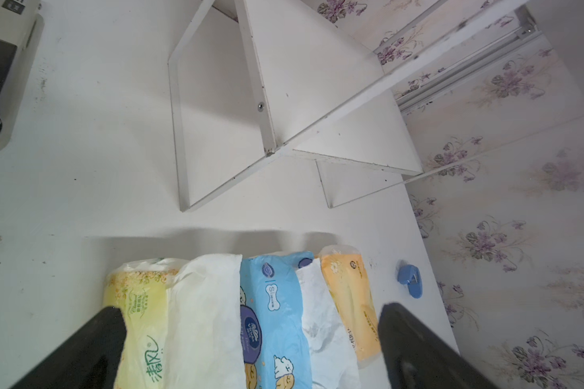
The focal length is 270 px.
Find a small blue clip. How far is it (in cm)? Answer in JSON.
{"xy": [408, 277], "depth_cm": 53.5}
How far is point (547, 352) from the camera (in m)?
0.552
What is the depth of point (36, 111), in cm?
25.2
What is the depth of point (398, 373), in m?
0.083
